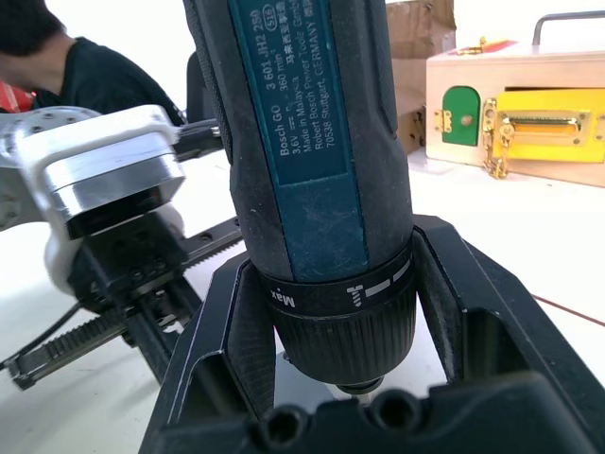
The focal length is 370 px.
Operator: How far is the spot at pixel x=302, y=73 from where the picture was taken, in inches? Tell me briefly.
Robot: 2.3 inches from the camera.
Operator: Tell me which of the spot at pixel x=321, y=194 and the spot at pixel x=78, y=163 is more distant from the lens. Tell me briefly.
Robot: The more distant is the spot at pixel x=78, y=163.
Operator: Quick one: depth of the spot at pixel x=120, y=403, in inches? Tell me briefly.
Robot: The spot at pixel x=120, y=403 sits about 7.4 inches away.
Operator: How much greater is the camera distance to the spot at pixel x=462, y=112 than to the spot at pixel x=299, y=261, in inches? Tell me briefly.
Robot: 14.6 inches, approximately.
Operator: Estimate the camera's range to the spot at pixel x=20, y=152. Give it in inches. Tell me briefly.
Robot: 4.2 inches.
